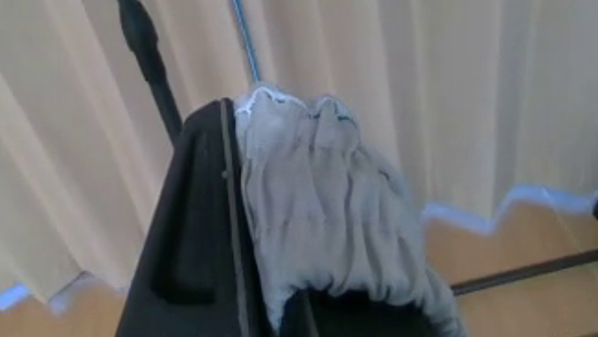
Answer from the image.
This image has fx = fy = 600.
Does the surface at 265,181 sit beyond the 0.18 m mark from the camera? -> no
Please compare the surface at 420,34 and the surface at 74,234 and say which is nearer to the camera. -> the surface at 420,34
How far into the scene is the surface at 92,133, counting from the camera? -> approx. 1.095 m
What is the Euclidean distance between the surface at 392,127 and the surface at 48,196? -> approx. 0.692 m
How far is the surface at 392,127 from me, looking through this camera? -> approx. 1.158 m
